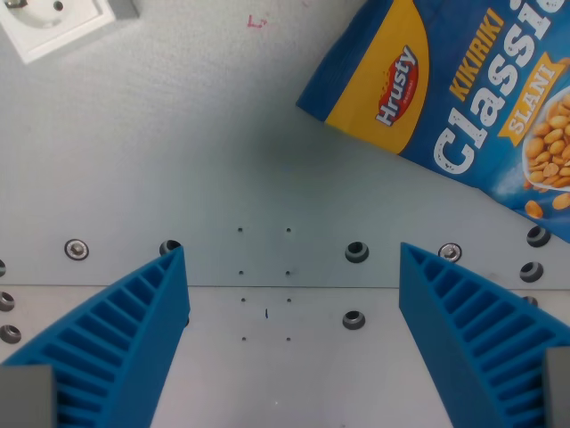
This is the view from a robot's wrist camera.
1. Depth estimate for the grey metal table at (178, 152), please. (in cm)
37.6 centimeters
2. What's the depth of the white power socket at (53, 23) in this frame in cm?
30.3 centimeters
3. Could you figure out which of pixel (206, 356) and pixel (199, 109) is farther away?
pixel (206, 356)
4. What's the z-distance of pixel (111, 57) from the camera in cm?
35.0 centimeters
